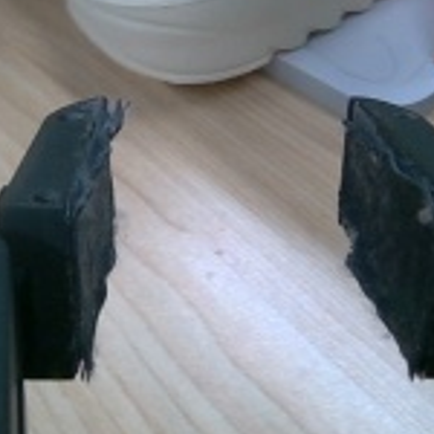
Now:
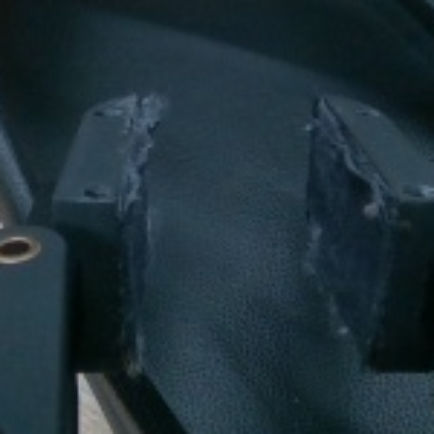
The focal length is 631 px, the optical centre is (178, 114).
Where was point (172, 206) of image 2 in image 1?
out of view
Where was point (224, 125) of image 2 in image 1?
out of view
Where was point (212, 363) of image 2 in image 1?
out of view
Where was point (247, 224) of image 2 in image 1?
out of view
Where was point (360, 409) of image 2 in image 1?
out of view
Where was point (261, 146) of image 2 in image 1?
out of view
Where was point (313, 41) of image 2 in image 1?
out of view
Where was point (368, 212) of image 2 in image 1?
on the gripper
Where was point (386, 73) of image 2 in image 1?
out of view
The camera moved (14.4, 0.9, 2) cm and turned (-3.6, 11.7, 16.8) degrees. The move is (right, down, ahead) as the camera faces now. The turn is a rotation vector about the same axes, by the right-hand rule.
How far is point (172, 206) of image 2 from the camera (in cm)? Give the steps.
Same point in image 1: out of view, so can't triangulate
Depth by eye: about 13.6 cm
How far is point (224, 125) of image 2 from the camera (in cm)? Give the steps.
Same point in image 1: out of view, so can't triangulate
Depth by eye: about 15.2 cm
